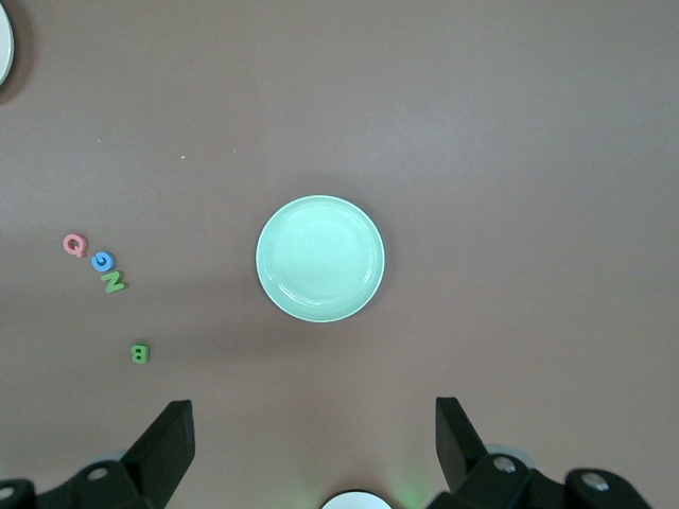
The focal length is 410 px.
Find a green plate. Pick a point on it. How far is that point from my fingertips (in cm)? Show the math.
Where the fingertips would meet: at (314, 405), depth: about 16.4 cm
Green plate: at (319, 246), depth: about 65.2 cm
Forward = object depth - fingertip depth = 65.2 - 16.4 = 48.8 cm
Right of the fingertips: about -2.4 cm
Down from the fingertips: about -7.5 cm
Straight-line distance = sqrt(forward^2 + right^2 + down^2) = sqrt(48.8^2 + (-2.4)^2 + (-7.5)^2) = 49.4 cm
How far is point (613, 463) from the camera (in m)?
0.701
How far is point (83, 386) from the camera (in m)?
0.696
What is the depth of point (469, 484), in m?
0.099
